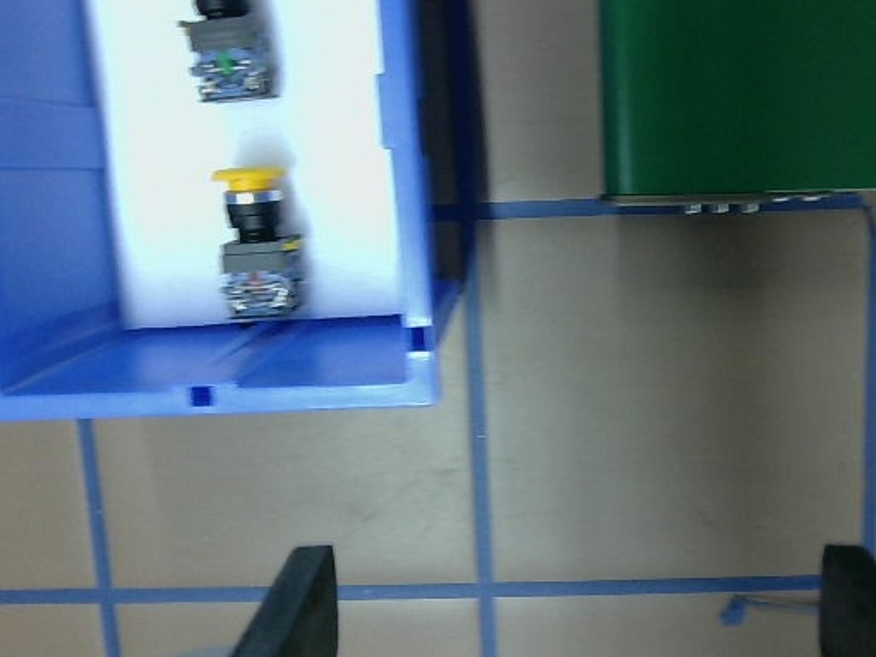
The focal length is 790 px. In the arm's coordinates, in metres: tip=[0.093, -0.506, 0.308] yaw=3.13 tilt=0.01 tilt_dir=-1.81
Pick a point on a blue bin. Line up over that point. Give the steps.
Blue bin: pixel (52, 350)
Where the gripper would land: (547, 317)
Error right in the image ≈ -0.239 m
Error up in the image ≈ 0.004 m
Image right, in the arm's axes = (cos(yaw), sin(yaw)) = (cos(3.13), sin(3.13)) = (-1.000, 0.012)
Image up, in the arm's axes = (-sin(yaw), cos(yaw)) = (-0.012, -1.000)
Move = error right · image right + error up · image up = -0.239 · (-1.000, 0.012) + 0.004 · (-0.012, -1.000) = (0.239, -0.007) m
Target = tip + move = (0.093, -0.506) + (0.239, -0.007) = (0.332, -0.513) m
Length of the move = √(0.239² + (-0.007)²) = 0.239 m
Lined up already (within 0.02 m)? 0.239 ≥ 0.02, so no
